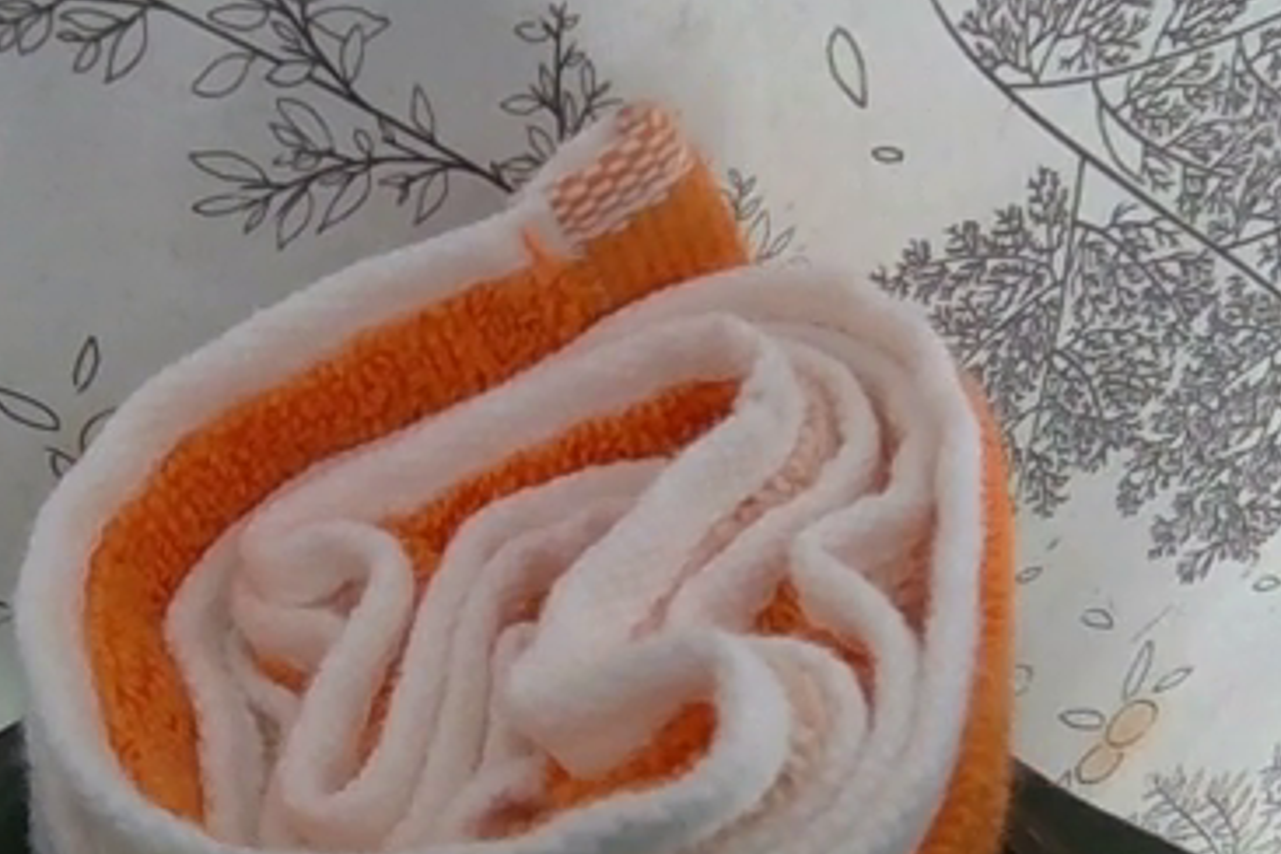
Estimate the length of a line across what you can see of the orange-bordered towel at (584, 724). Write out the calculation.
True size ≈ 6.8 cm
Edges: (33, 724), (1006, 724)
Size in the image = 1006 − 33 = 973 px
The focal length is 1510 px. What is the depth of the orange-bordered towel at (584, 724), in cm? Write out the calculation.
Distance = focal length × true size / size in the image = 1510 × 6.8 / 973 = 10.6 cm
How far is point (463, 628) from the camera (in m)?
0.11
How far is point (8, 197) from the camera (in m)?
0.12
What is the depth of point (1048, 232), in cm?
16.6
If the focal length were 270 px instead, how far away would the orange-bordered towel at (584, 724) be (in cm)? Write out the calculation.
Distance = focal length × true size / size in the image = 270 × 6.8 / 973 = 1.9 cm
